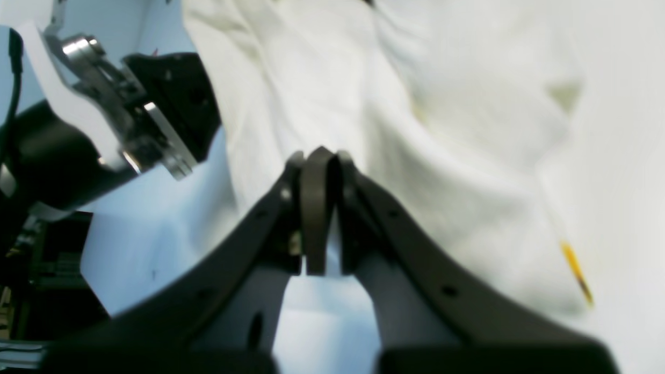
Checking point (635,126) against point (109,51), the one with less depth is point (635,126).
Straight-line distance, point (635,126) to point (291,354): 8.9 in.
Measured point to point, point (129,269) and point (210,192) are 10.3 in apart.
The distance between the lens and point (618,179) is 4.6 in.
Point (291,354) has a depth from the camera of 8.2 in.
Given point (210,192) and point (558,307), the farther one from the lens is point (210,192).
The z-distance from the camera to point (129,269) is 18.7 in.
